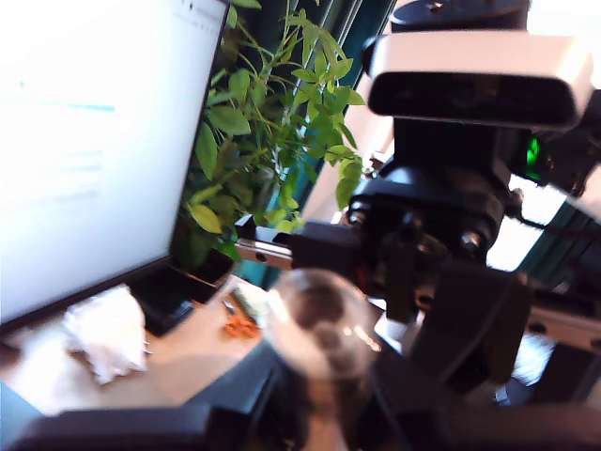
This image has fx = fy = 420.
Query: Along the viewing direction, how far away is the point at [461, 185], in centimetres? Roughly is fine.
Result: 19 centimetres.
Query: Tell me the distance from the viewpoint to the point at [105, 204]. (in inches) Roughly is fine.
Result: 16 inches.
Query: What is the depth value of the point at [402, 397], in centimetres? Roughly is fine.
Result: 8 centimetres.
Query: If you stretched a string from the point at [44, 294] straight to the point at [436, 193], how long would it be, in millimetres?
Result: 364 millimetres.
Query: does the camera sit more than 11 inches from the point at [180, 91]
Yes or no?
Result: Yes.
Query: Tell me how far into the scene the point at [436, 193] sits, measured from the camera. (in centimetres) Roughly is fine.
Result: 19 centimetres.
